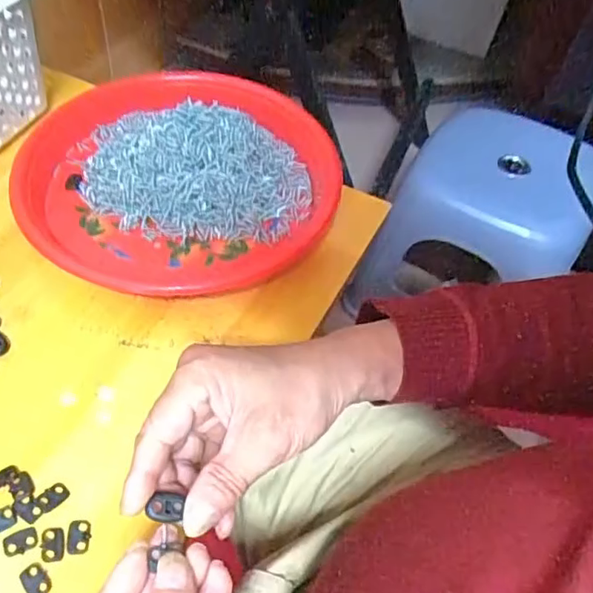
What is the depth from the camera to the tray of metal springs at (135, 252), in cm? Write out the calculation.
Edges: (9, 183), (342, 183)
Physical size across the line of sight ≈ 27.0 cm
Size in pixels = 342 − 9 = 333 px
Focal length ≈ 560 px
Distance from the camera = focal length × physical size ÷ size in pixels = 560 × 27.0 ÷ 333 = 45.4 cm
